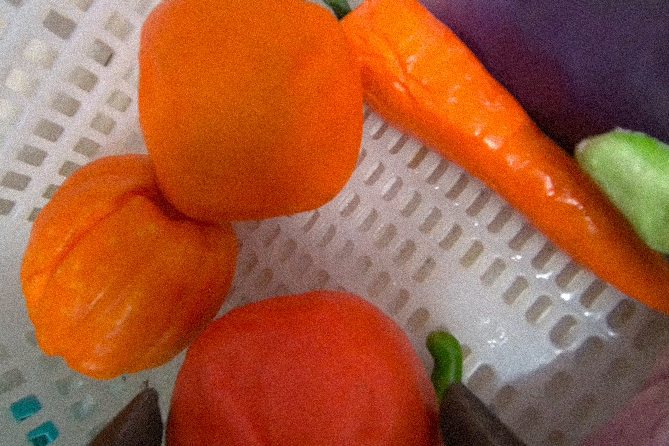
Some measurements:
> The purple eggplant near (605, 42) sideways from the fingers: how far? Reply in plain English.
The horizontal offset in the image from the tool tip to the purple eggplant near (605, 42) is 83 millimetres to the right.
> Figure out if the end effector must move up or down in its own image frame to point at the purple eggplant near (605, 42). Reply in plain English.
To aim directly at the purple eggplant near (605, 42), the end effector must shift, in its own camera frame, up.
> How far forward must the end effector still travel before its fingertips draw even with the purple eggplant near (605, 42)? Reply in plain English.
Looking down the gripper's axis, the fingertips are behind the purple eggplant near (605, 42) by 40 millimetres.
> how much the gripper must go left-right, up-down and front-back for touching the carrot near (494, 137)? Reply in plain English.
For the jaws to reach the carrot near (494, 137), they need to travel 63 millimetres to the right, 54 millimetres up and 48 millimetres forward.
